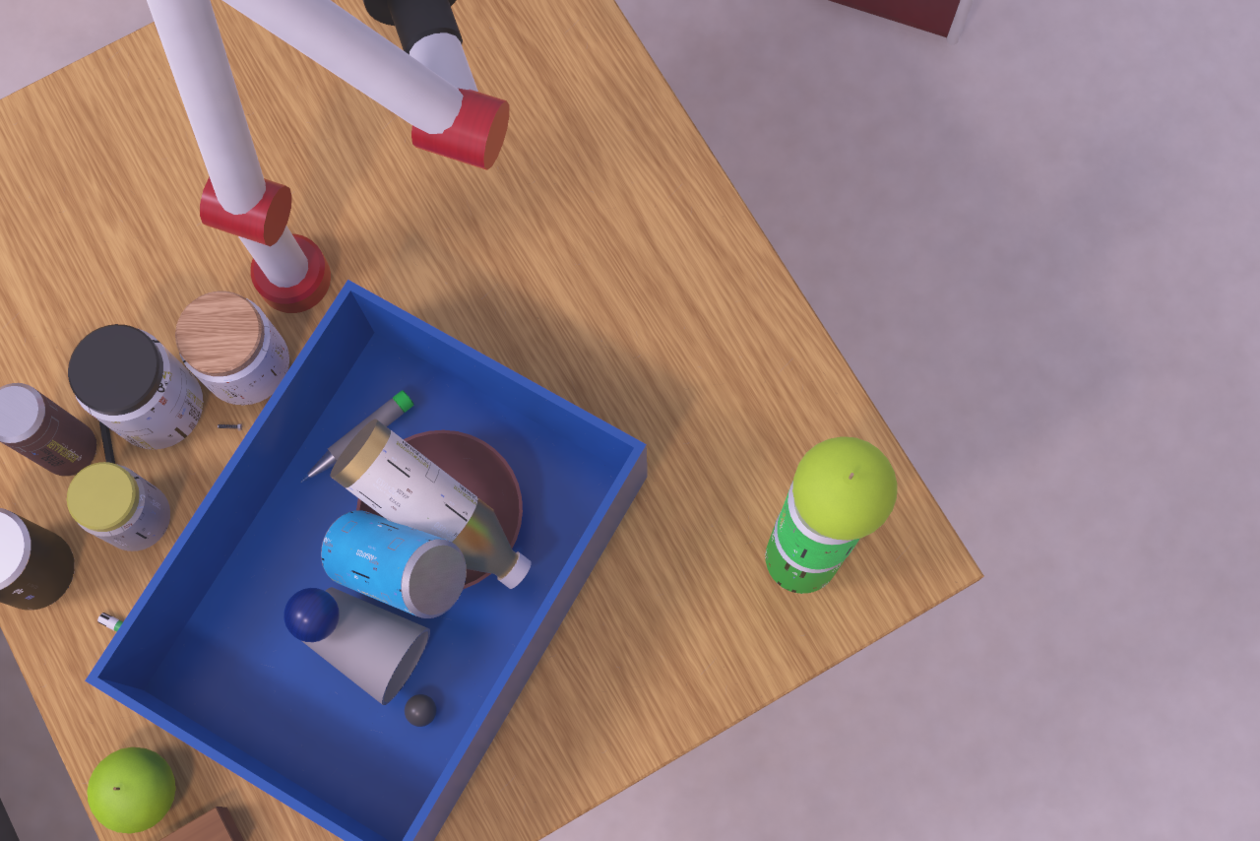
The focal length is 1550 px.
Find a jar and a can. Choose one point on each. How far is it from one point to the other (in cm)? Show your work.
Jar: pixel (118, 506), depth ≈ 132.2 cm
Can: pixel (44, 430), depth ≈ 132.1 cm
Gap in the image plane ≈ 9.0 cm
Depth gap = 132.2 - 132.1 = 0.1 cm
Total distance = √(gap in the image plane² + depth gap²) = √(9.0² + 0.1²) = 9.0 cm
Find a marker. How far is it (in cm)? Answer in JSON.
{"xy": [382, 414], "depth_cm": 142.0}
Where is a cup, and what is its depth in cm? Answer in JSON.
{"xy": [372, 646], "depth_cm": 131.0}
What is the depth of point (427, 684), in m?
1.373
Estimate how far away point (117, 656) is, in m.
1.280
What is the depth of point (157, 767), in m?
1.312
